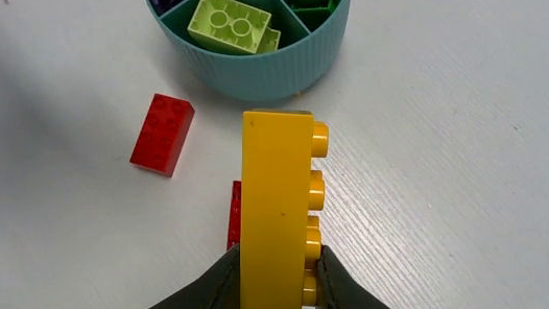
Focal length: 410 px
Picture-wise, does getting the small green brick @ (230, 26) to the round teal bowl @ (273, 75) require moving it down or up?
down

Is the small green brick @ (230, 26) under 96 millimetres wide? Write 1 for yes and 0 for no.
1

